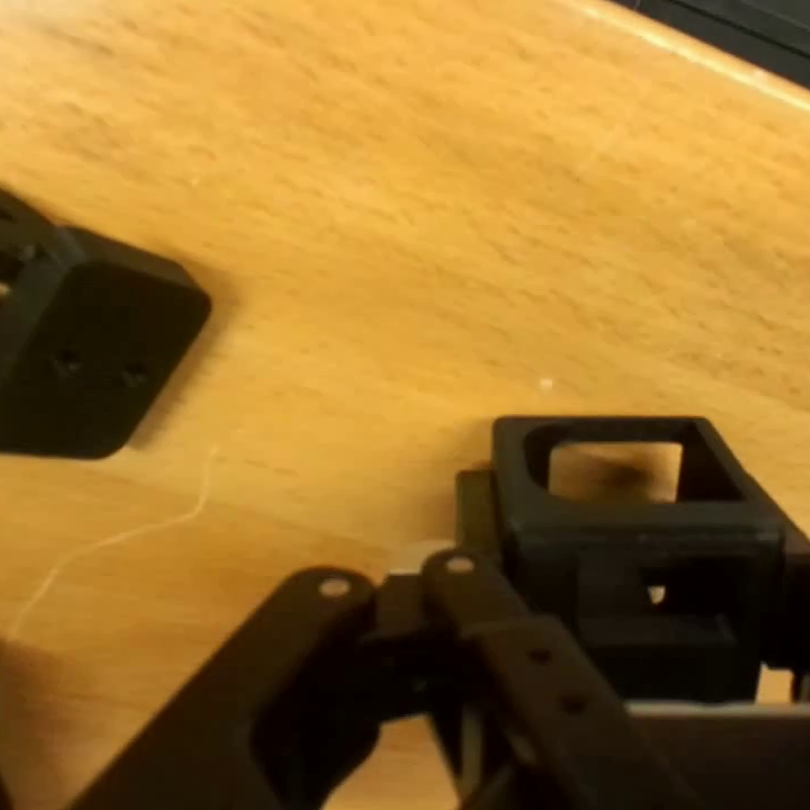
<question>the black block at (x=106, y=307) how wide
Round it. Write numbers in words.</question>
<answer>three centimetres</answer>
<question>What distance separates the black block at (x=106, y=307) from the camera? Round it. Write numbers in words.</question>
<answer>thirteen centimetres</answer>
